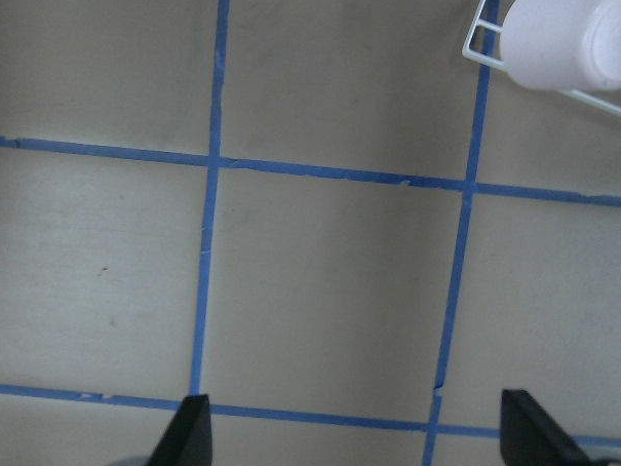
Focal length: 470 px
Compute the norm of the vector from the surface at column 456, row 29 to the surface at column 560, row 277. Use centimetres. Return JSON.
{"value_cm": 25.1}

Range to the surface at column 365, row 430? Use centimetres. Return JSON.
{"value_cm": 47.2}

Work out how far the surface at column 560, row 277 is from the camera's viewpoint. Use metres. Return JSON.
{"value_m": 0.448}

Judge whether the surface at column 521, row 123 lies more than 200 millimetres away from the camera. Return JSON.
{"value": true}

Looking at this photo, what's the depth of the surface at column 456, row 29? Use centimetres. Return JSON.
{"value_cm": 41.7}

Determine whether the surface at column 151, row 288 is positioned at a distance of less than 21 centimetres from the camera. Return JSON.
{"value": false}

